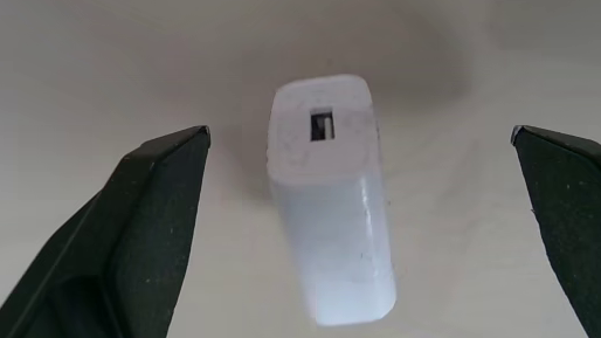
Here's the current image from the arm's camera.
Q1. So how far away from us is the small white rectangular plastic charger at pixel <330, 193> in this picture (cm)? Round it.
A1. 9 centimeters.

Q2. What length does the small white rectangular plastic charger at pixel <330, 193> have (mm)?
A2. 60 millimeters.

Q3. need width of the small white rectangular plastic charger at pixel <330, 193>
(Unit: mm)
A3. 21 millimeters.

